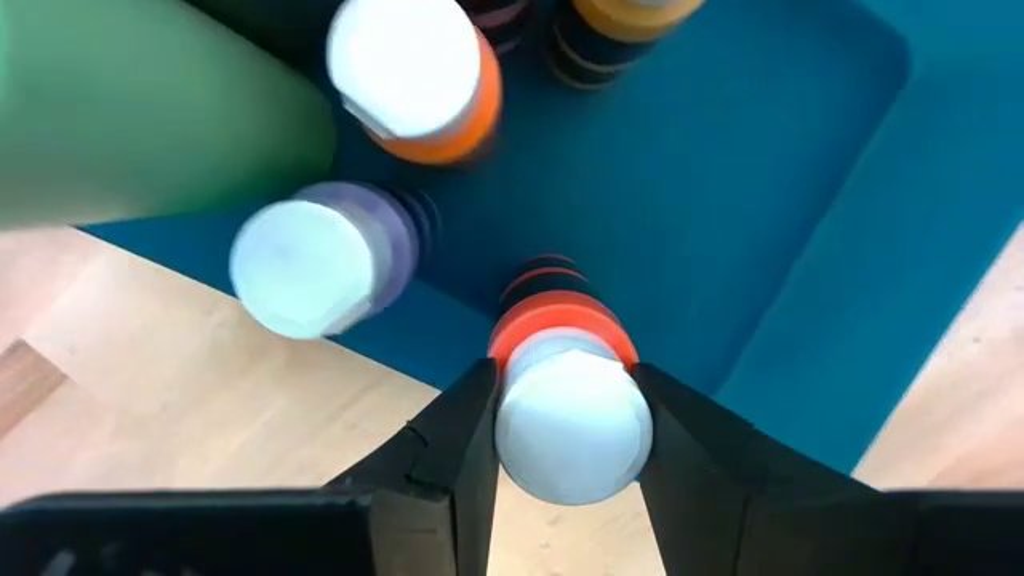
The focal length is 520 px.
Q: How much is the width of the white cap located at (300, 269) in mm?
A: Just about 27 millimetres.
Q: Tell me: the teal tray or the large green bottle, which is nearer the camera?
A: Should be the large green bottle.
